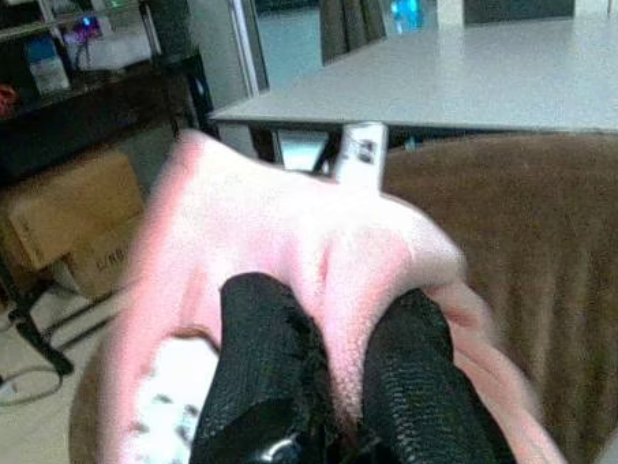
farther from camera (point (576, 3) vs point (370, 350)): point (576, 3)
estimated depth of point (516, 326) (cm): 52.1
point (516, 223) range from camera (cm): 53.2
point (609, 246) vs point (165, 340) nearer camera: point (165, 340)
point (512, 244) z-depth (cm): 52.9
